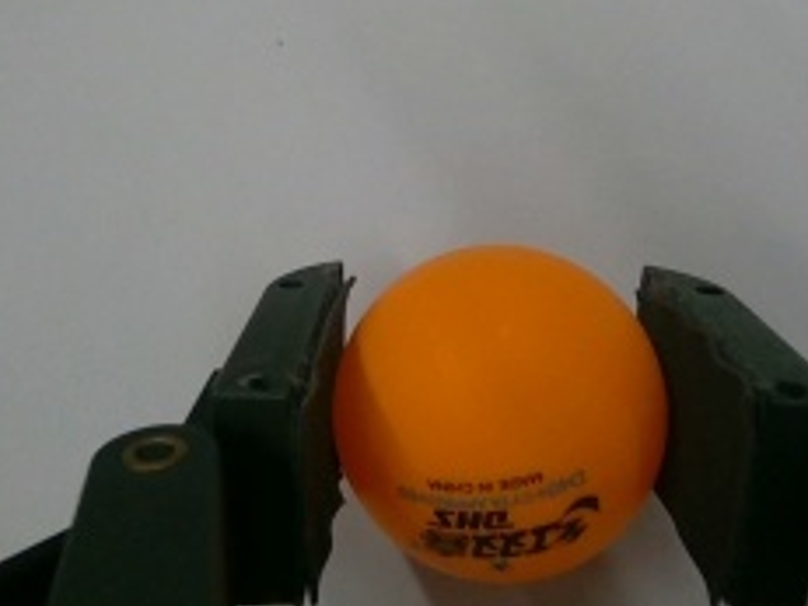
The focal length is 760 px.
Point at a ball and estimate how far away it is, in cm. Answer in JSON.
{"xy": [501, 397], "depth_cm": 6.3}
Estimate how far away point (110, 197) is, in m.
0.14
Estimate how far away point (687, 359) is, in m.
0.08
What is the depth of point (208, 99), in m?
0.15
